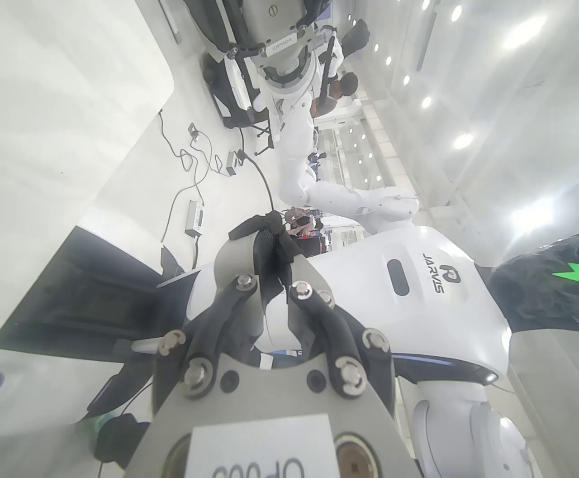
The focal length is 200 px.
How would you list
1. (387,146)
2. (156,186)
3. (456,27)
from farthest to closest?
(387,146)
(456,27)
(156,186)

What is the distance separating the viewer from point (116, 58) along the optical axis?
373 mm

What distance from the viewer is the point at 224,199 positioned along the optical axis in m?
2.269

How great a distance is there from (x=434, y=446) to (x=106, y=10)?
905mm

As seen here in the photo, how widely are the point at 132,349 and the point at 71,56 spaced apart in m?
0.781

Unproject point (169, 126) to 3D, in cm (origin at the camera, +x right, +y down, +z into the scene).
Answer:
(-80.9, -82.9, 150.2)

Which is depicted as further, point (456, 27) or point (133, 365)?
point (456, 27)

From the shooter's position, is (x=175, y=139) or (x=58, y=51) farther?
(x=175, y=139)

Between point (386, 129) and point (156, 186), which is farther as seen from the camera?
point (386, 129)

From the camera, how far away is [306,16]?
0.624 feet

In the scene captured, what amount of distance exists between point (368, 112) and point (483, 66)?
2753 millimetres

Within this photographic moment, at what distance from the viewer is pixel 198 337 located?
71mm

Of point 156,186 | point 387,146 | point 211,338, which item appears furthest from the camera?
point 387,146

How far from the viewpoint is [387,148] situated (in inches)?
218.36

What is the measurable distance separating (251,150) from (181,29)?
166.7 cm

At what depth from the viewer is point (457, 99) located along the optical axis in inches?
154.51

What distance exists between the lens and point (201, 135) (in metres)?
1.904

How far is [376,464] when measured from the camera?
4.7cm

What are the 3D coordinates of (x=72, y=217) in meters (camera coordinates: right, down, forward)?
(-0.294, -0.028, 0.287)

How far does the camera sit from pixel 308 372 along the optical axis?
0.063 metres

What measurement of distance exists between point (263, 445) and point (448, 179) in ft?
19.008

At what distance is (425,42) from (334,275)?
21.923ft

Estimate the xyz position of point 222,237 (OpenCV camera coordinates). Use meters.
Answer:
(-0.593, -0.001, 2.141)
